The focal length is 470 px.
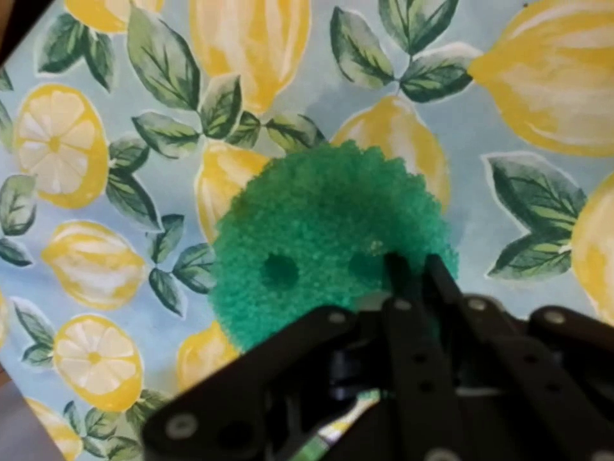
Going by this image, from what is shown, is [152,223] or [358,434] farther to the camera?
[152,223]

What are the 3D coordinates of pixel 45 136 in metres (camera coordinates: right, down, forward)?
(-0.165, -0.059, 0.305)

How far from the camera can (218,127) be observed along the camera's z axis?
0.848 ft

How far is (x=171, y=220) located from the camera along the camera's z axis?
0.937ft

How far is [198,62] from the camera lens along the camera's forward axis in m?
0.253

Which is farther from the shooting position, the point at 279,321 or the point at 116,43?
the point at 116,43

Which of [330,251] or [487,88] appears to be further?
[487,88]

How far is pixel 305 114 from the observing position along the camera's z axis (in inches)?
9.39

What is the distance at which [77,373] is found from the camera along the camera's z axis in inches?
13.83

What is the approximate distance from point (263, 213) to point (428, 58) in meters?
0.105

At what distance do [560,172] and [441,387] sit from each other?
0.503 ft

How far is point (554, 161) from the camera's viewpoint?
0.660 feet

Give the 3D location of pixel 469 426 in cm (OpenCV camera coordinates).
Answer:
(2.9, 3.6, 8.4)

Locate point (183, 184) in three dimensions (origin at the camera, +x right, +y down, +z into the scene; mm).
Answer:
(-71, -27, 276)

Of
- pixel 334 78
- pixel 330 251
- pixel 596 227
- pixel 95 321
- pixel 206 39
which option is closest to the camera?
pixel 330 251

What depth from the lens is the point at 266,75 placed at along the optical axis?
0.241m

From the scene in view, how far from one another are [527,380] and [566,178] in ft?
0.470

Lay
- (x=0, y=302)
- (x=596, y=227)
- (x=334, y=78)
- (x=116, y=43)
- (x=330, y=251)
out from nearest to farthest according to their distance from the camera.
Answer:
(x=330, y=251), (x=596, y=227), (x=334, y=78), (x=116, y=43), (x=0, y=302)

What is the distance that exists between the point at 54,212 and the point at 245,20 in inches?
7.26

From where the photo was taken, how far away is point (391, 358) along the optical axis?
96mm

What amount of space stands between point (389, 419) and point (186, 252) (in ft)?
0.722

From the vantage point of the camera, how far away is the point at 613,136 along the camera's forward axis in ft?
0.625
